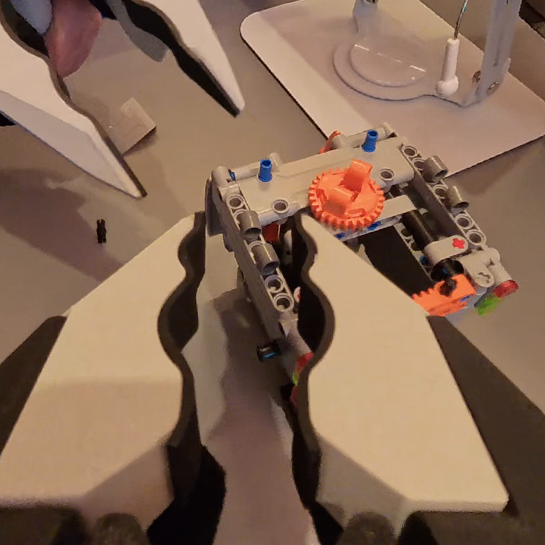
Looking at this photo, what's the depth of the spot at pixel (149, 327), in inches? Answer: 3.5 in.
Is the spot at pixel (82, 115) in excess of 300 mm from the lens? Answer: No.
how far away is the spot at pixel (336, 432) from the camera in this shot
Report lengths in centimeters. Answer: 7.2 cm.
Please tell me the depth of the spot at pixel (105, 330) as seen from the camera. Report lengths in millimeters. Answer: 88 mm.
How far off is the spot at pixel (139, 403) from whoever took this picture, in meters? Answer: 0.075 m.
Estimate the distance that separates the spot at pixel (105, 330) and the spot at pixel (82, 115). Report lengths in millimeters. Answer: 93 mm.
